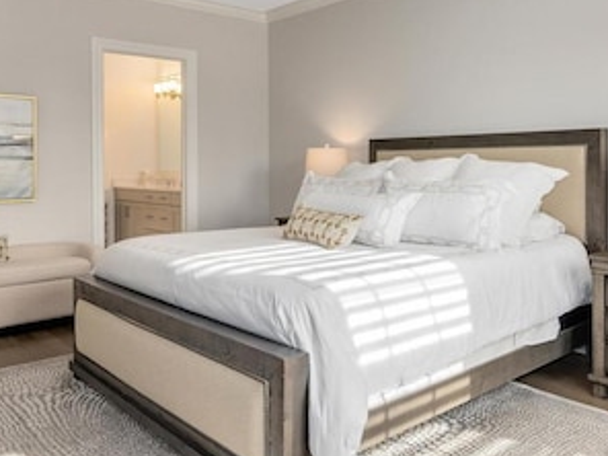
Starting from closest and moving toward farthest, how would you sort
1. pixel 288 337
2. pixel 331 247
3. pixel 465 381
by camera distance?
pixel 288 337 < pixel 465 381 < pixel 331 247

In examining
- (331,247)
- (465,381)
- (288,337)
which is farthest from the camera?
(331,247)

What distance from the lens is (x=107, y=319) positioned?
3.10 m

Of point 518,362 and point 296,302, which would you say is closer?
point 296,302

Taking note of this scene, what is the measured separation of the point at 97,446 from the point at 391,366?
4.23ft

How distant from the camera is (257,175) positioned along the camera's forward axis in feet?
20.2

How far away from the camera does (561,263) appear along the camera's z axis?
302 cm

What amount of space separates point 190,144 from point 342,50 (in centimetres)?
164

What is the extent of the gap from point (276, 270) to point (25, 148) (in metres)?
3.29

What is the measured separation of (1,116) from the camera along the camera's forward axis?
487cm

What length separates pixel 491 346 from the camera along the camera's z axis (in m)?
2.71

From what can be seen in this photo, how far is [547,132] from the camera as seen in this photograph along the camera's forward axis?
3.47 metres

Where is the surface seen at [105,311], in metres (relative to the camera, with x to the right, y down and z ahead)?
(-0.88, 0.36, 3.14)

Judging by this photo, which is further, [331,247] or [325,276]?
[331,247]

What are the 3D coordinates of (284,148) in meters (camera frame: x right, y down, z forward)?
(-0.16, -0.78, 5.97)

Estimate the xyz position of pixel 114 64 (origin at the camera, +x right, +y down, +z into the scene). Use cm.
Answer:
(-214, -193, 746)

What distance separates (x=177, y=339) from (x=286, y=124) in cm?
368

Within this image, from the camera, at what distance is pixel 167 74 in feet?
24.4

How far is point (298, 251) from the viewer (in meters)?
3.00

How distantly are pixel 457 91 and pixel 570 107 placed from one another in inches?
36.5

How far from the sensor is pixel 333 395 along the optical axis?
6.51ft

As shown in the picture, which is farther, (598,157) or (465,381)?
(598,157)

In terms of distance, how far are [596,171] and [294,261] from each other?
1.81 m
